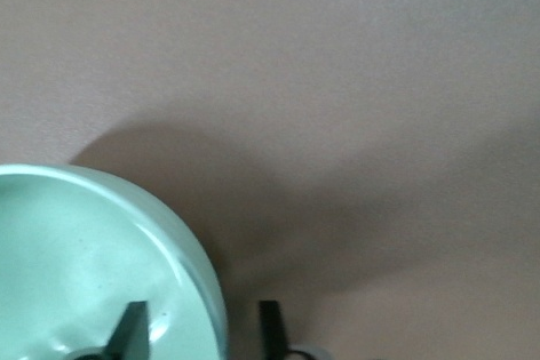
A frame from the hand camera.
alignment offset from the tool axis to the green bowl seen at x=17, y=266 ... left: 81 millimeters, then up: 11 millimeters
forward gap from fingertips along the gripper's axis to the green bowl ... 27 millimeters
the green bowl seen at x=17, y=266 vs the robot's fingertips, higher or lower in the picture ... higher
